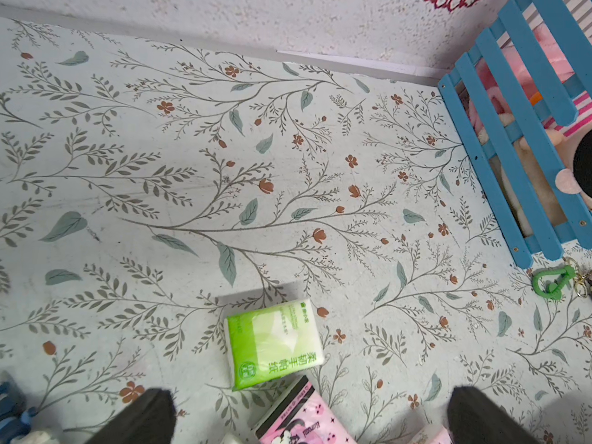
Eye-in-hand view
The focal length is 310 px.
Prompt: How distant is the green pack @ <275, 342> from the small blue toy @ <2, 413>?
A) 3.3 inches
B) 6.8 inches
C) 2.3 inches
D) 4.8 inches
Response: B

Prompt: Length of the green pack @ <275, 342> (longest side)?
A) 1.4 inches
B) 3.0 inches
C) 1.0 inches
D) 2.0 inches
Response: B

